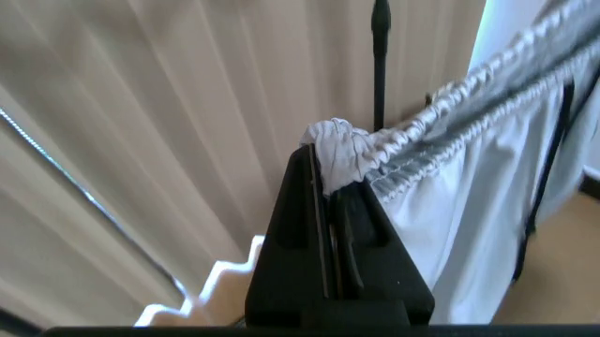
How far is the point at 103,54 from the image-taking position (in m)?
0.556

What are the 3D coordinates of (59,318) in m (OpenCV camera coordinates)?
(-0.631, 0.401, 0.800)

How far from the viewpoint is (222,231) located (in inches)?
38.13

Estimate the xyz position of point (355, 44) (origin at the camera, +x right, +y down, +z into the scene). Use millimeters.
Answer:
(168, -357, 876)

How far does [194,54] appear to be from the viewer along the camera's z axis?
66.0 cm

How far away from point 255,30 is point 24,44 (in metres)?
0.432

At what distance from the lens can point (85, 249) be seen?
78.2 centimetres

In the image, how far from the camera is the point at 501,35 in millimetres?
1080

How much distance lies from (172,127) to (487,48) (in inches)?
45.74

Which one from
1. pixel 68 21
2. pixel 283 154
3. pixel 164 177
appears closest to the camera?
pixel 68 21

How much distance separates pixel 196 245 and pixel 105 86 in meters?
0.559

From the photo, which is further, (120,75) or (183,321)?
(183,321)

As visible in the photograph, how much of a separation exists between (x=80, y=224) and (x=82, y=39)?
1.400 ft

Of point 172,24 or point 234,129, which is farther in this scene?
point 234,129

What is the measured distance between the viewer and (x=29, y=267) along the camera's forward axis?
694mm

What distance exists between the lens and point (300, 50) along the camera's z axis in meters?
0.779

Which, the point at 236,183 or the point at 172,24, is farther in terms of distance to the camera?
the point at 236,183

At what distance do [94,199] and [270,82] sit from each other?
1.670 feet

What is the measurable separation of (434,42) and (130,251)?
1173 mm

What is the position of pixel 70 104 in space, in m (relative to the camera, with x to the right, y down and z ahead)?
(-0.439, -0.124, 0.585)

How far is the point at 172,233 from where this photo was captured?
886 millimetres

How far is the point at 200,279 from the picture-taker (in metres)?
1.048

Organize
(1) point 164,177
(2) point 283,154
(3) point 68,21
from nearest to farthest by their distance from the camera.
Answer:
(3) point 68,21
(1) point 164,177
(2) point 283,154
